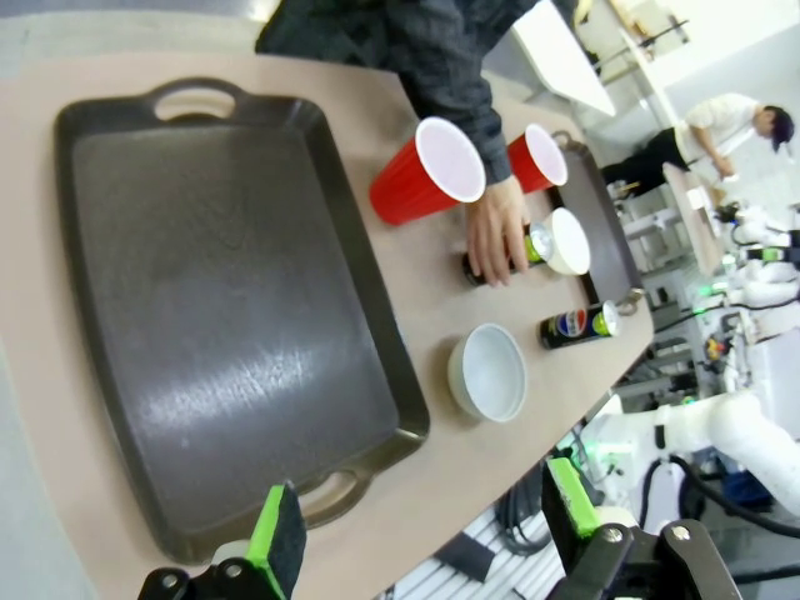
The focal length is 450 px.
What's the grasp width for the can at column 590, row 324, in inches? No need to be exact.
2 inches.

